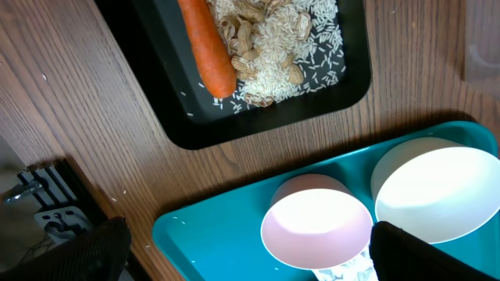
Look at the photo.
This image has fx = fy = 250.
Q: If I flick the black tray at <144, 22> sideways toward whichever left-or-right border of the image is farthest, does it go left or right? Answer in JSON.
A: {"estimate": "right"}
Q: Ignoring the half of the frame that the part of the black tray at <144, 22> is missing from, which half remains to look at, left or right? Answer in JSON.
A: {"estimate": "left"}
